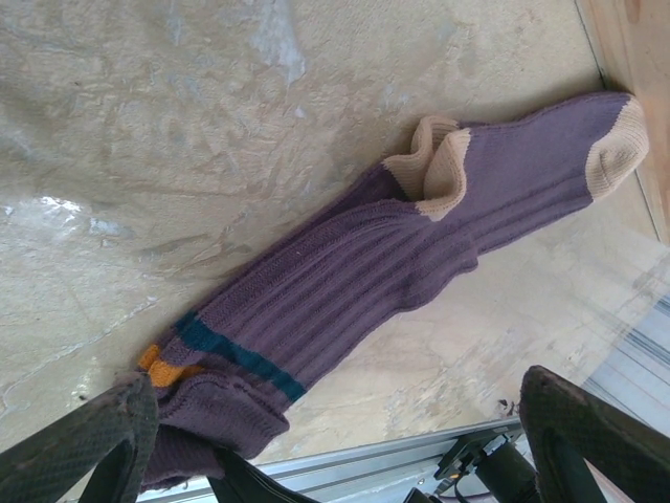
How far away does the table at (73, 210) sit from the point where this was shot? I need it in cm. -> 11.8cm.
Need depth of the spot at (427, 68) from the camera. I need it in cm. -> 15.6cm.
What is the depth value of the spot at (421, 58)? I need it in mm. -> 152mm.
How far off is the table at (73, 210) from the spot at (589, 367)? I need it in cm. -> 76.5cm.
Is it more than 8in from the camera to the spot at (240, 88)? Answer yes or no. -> No.
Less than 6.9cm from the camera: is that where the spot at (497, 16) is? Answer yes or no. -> No.
